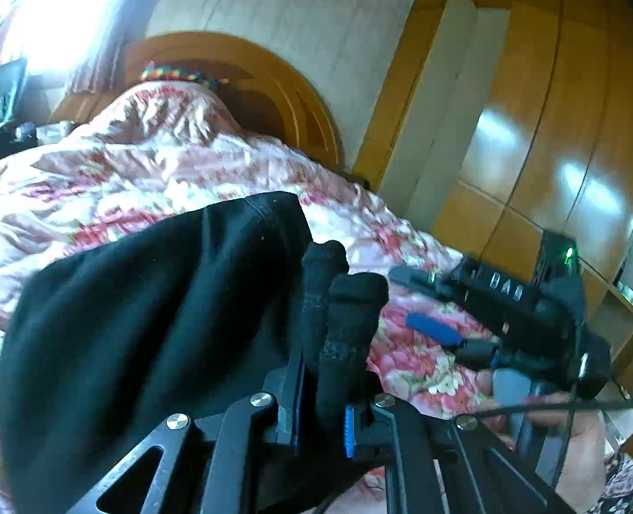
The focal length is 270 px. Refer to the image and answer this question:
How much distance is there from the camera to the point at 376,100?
199.2 cm

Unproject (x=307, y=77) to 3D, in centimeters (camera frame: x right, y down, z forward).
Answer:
(-7.3, -130.3, 164.8)

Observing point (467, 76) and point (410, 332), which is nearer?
point (410, 332)

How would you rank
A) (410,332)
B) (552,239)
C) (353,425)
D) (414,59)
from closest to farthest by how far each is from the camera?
(353,425), (552,239), (410,332), (414,59)

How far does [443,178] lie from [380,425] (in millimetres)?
1773

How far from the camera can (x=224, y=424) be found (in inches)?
2.30

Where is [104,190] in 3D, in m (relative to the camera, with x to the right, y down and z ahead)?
(-0.442, -0.146, 0.428)

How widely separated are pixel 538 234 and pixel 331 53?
5.936 ft

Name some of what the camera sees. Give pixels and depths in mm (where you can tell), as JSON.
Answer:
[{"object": "pink floral bedspread", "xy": [130, 174], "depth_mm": 519}, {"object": "black pants", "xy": [143, 319]}, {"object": "curved wooden headboard", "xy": [293, 99], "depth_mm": 1679}]

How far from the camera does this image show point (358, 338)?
0.073 m

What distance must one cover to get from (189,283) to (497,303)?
0.187m

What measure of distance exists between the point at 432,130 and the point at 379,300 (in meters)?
1.737

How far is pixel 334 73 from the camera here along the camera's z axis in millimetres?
1712

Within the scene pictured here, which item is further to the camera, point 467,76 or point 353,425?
point 467,76

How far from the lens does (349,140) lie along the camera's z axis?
6.937 ft

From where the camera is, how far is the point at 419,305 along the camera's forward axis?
393 mm

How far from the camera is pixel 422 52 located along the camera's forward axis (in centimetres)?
154.7

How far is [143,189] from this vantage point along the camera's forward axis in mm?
501
